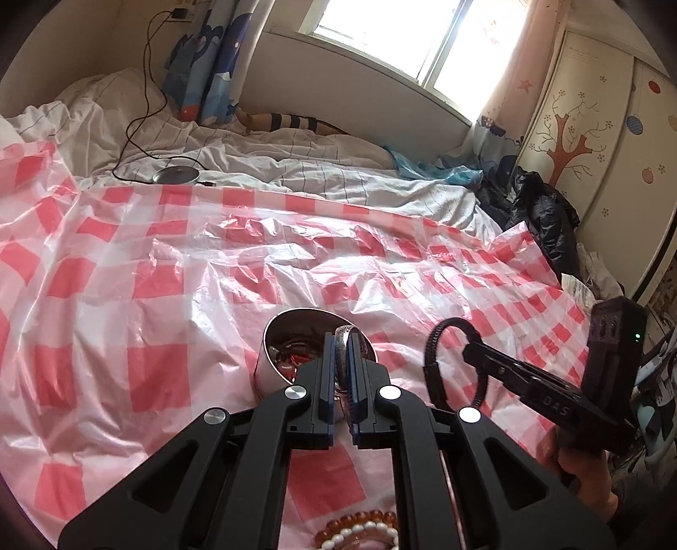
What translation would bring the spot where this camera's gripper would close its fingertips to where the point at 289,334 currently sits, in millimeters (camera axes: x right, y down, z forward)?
(-42, 18, 99)

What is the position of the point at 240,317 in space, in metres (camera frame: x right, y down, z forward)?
(-0.095, 0.041, 0.245)

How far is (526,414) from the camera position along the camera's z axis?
255mm

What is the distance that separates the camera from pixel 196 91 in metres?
0.514

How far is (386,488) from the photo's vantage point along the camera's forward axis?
0.521 ft

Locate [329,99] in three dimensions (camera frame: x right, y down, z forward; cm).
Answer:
(-2.5, -69.4, 85.7)

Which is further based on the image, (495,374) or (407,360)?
(407,360)

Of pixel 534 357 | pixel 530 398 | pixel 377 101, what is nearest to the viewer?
pixel 530 398

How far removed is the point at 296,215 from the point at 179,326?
290mm

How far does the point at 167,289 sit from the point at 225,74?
67.7cm

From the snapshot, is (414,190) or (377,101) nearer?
(414,190)

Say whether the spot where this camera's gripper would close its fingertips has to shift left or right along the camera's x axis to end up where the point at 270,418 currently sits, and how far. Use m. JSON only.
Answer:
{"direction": "left", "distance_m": 0.019}

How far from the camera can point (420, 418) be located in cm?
6.6

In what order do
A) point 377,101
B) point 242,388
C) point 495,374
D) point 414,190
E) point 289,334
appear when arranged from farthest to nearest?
point 377,101 > point 414,190 > point 289,334 > point 242,388 > point 495,374

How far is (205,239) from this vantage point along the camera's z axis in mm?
305

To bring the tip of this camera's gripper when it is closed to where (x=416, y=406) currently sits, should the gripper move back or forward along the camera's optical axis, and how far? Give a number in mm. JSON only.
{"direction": "back", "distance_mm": 59}

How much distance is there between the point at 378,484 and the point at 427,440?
0.536 feet

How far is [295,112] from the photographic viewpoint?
84.7 cm

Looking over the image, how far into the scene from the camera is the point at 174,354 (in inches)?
6.98

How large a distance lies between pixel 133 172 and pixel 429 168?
125.5cm

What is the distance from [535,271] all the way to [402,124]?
2.767 ft

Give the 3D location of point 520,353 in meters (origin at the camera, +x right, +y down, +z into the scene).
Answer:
(0.322, 0.136, 0.360)

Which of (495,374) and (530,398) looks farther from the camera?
(495,374)

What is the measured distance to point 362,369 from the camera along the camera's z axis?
3.76 inches

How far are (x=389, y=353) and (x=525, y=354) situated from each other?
297 mm

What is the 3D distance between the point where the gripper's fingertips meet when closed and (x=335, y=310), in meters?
0.188

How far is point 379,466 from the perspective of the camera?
17.2 cm
